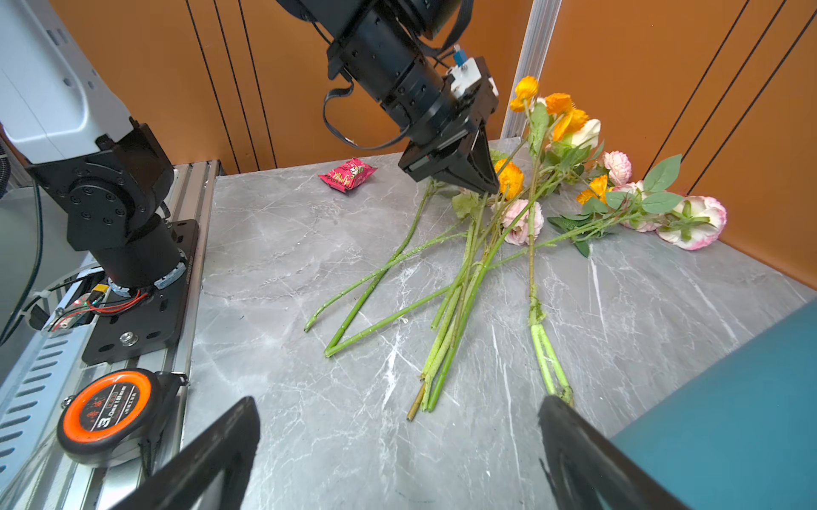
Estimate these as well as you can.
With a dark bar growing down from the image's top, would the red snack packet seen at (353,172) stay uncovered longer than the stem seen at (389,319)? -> No
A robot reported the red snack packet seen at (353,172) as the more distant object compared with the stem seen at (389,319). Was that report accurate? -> Yes
